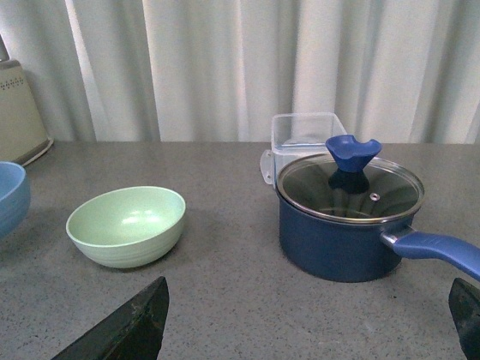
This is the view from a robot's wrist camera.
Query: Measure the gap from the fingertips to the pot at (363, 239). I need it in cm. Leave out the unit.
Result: 25
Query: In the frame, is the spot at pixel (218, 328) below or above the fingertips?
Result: below
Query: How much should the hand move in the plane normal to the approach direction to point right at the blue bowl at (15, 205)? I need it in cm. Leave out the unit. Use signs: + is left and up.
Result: (29, -11)
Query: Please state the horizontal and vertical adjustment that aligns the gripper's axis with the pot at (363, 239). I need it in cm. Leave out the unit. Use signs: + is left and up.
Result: (-8, -13)
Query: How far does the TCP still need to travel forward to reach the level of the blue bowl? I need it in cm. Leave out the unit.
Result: 24
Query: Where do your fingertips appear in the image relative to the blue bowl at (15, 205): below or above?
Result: below
